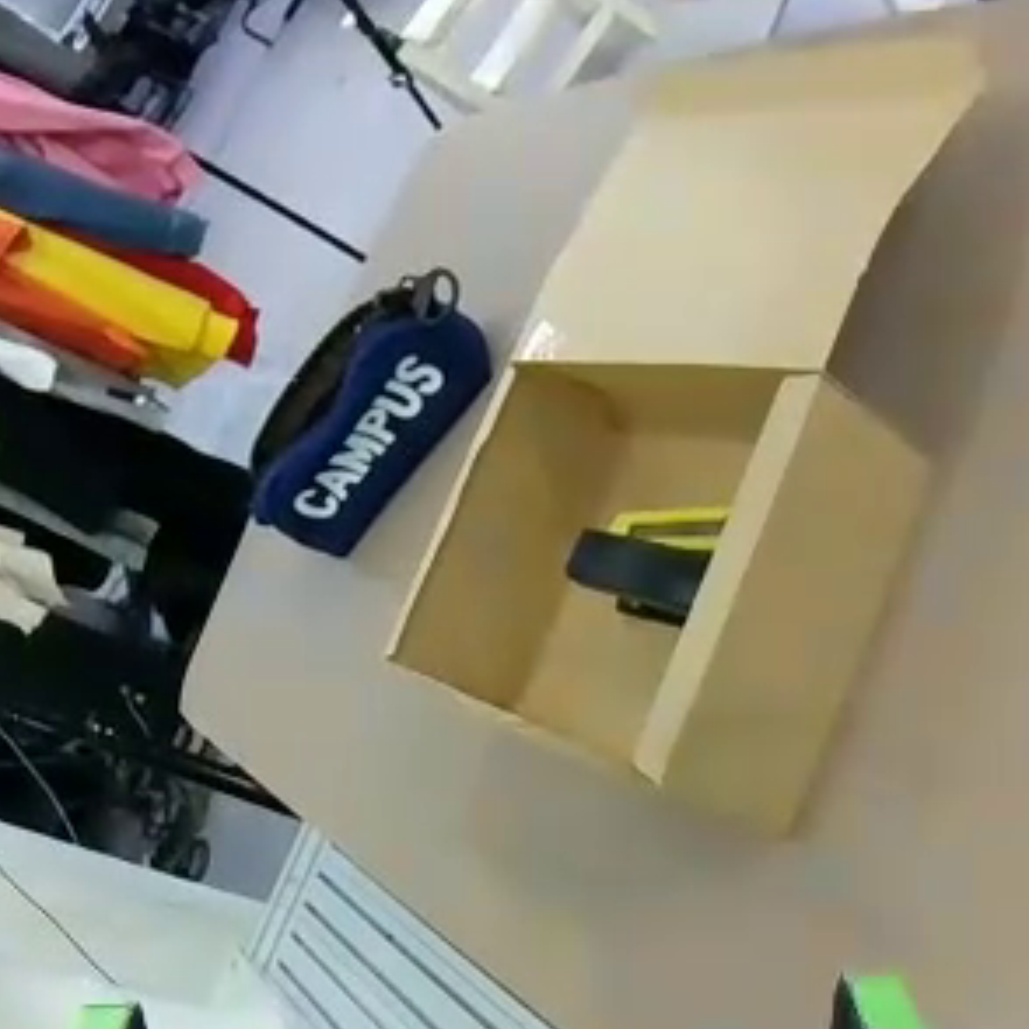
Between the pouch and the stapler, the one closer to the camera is the stapler.
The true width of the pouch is 114 millimeters.
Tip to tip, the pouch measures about 214 millimeters.
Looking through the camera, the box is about 504 millimeters away.
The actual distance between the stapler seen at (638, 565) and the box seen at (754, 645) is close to 124 millimeters.
